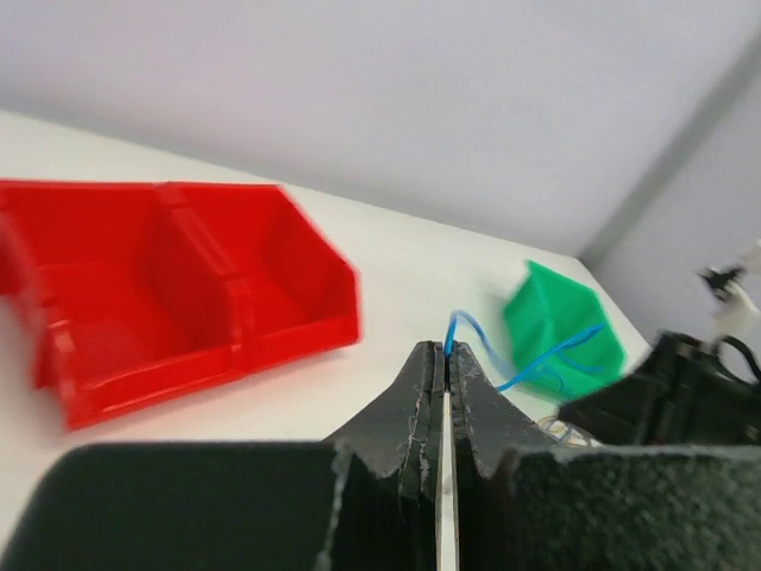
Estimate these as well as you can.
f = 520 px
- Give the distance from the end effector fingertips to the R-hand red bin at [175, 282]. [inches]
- 14.1 inches.
